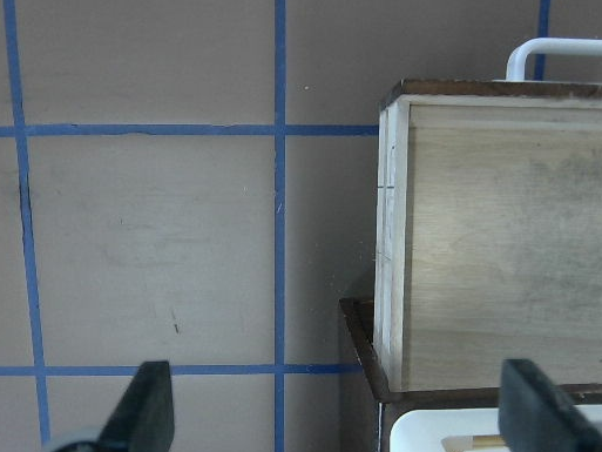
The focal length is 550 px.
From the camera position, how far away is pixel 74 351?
0.54m

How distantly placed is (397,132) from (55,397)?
0.43 metres

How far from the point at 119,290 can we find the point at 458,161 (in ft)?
1.10

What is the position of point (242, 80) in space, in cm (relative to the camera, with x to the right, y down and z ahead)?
(-5.4, -13.3, 50.1)

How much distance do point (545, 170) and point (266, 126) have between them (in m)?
0.24

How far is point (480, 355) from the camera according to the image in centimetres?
41.4

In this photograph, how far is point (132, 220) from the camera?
0.52 m

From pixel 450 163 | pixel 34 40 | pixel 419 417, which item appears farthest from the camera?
pixel 34 40

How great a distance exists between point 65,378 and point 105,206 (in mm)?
180

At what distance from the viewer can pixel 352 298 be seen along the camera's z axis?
53.5 cm

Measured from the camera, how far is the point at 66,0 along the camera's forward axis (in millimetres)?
485

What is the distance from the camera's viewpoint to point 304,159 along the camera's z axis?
515 millimetres

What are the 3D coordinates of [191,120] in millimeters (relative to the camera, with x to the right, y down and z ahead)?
(-100, -97, 506)

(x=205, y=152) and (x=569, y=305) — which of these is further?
(x=205, y=152)

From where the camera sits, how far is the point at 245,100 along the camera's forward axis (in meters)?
0.50

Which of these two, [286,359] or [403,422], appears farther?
[286,359]

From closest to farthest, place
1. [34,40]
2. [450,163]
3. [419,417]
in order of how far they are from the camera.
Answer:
[419,417], [450,163], [34,40]

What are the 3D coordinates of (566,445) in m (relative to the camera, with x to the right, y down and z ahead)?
(0.052, 0.043, 0.107)

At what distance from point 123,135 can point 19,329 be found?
217mm

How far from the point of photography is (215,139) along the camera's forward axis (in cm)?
50.9

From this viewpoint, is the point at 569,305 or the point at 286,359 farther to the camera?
the point at 286,359

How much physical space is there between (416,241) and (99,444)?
1.080ft

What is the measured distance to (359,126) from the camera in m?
0.51
